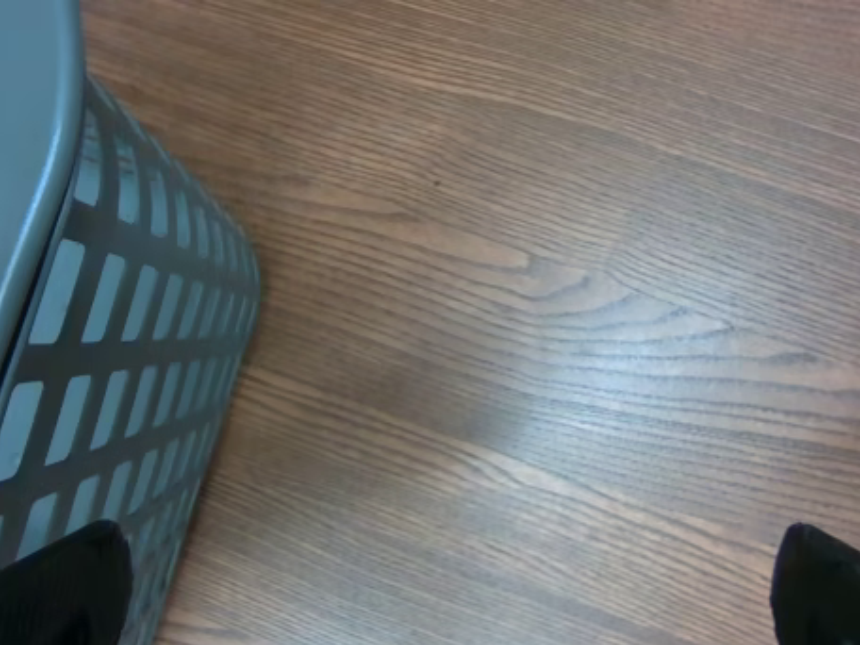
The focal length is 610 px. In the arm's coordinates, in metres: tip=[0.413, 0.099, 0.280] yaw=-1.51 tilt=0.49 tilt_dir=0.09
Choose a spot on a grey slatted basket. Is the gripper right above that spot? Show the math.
Grey slatted basket: pixel (74, 408)
Where the gripper would land: (449, 413)
Gap right in the image: about -0.112 m
Gap up in the image: about 0.016 m
Image right, in the arm's axes = (cos(yaw), sin(yaw)) = (cos(-1.51), sin(-1.51)) = (0.061, -0.998)
Image up, in the arm's axes = (-sin(yaw), cos(yaw)) = (0.998, 0.061)
Move = gap right * image right + gap up * image up = -0.112 * (0.061, -0.998) + 0.016 * (0.998, 0.061) = (0.009, 0.113) m
Target = tip + move = (0.413, 0.099) + (0.009, 0.113) = (0.422, 0.212) m
Length of the move = sqrt(0.009^2 + 0.113^2) = 0.113 m
Lined up (within 0.02 m)? 0.113 >= 0.02, so no
